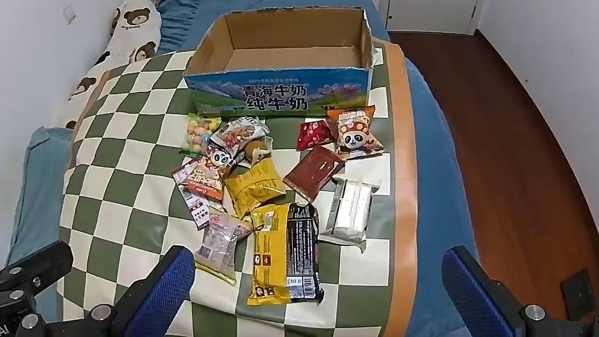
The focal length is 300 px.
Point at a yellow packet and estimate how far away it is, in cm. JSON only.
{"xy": [257, 186], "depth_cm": 48.4}
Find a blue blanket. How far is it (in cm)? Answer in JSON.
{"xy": [439, 204], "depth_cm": 49.4}
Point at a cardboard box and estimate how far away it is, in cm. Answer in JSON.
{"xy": [299, 60], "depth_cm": 66.6}
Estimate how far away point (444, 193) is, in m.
0.502
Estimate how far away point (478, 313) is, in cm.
8.4
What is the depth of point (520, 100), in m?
1.735
